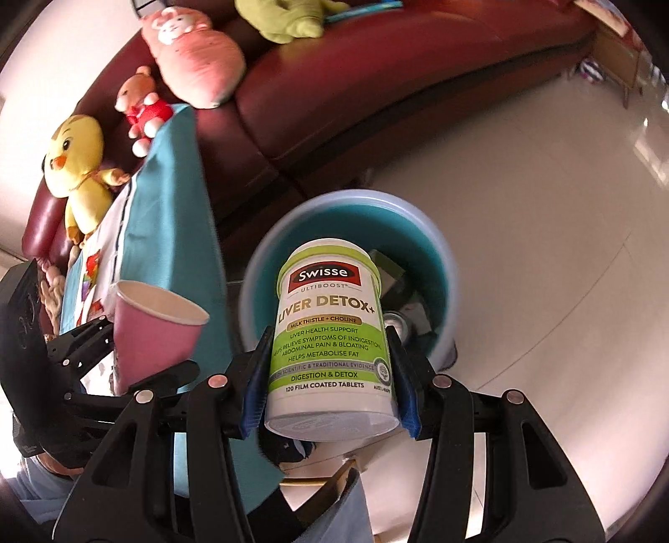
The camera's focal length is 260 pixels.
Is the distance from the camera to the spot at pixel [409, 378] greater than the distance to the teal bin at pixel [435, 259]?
No.
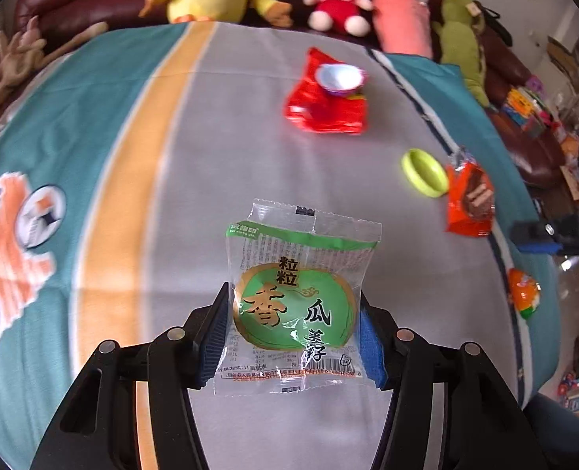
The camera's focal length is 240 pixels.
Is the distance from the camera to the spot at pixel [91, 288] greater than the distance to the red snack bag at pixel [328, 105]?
No.
